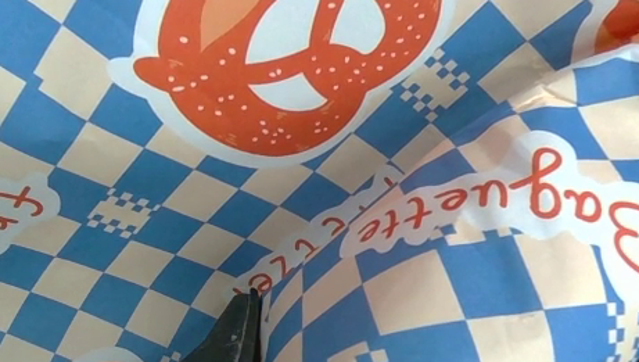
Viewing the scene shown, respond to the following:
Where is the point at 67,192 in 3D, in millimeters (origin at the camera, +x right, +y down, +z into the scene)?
(-62, 3, 144)

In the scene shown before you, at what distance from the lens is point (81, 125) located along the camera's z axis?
0.447ft

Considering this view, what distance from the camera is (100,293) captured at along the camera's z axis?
0.515ft

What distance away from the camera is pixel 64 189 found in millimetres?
143

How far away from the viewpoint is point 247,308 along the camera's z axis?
0.126m

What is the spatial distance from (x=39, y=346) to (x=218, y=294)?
5.1 cm

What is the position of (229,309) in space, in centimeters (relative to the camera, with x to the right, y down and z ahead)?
(-2.0, 2.8, 12.7)

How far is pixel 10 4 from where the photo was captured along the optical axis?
121 millimetres

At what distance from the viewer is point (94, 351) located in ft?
0.526

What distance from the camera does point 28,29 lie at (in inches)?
4.88

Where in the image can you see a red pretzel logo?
(295, 24)

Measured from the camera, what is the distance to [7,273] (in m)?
0.149
